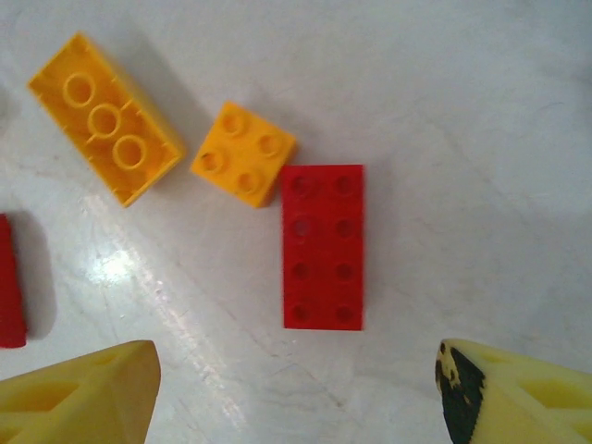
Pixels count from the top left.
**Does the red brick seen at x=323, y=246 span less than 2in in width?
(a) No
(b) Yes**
(b)

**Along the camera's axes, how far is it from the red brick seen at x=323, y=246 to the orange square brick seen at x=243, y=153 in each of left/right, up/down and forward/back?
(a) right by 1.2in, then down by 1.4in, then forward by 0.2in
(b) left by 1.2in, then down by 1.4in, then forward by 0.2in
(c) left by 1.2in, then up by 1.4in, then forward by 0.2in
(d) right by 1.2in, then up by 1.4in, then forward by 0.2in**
(c)

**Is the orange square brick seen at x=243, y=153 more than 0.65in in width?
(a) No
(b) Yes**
(b)

